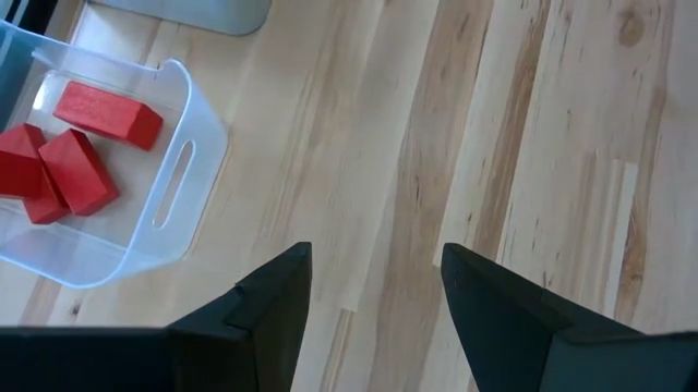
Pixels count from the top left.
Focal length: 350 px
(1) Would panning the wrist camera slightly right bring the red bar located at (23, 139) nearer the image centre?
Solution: No.
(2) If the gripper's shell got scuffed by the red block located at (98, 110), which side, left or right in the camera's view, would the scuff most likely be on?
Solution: Left.
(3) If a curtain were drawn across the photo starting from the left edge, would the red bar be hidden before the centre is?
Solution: Yes.
